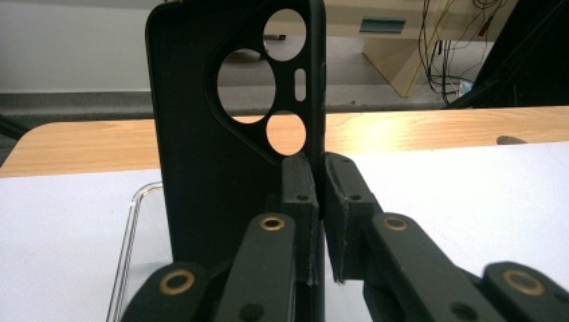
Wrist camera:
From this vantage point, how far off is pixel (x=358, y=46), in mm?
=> Close to 2067 mm.
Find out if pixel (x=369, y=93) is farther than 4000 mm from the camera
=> no
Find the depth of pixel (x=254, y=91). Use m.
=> 1.481 m.
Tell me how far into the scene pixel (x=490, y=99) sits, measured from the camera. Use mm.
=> It's about 1284 mm away.
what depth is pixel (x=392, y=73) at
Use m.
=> 1.695 m from the camera.
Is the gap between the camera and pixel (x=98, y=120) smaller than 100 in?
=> yes
